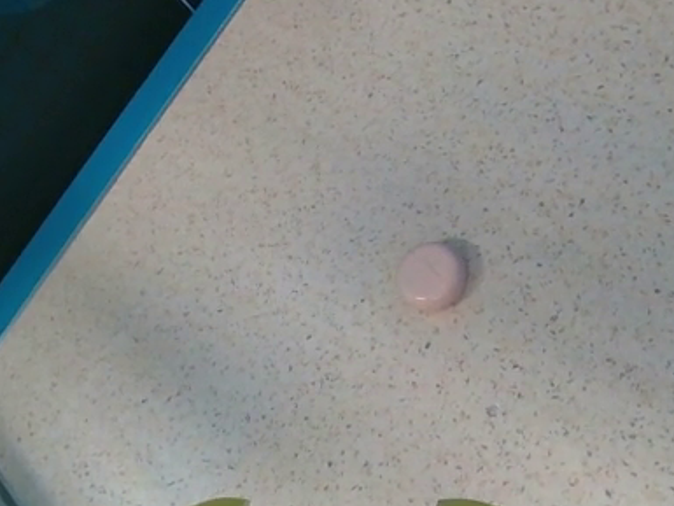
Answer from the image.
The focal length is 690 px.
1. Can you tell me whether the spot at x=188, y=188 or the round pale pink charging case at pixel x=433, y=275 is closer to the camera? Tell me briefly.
Pretty sure it's the round pale pink charging case at pixel x=433, y=275.
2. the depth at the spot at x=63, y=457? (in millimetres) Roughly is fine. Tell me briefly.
576 mm from the camera.
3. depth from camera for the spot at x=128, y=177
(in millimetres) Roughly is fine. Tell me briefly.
Roughly 694 mm.
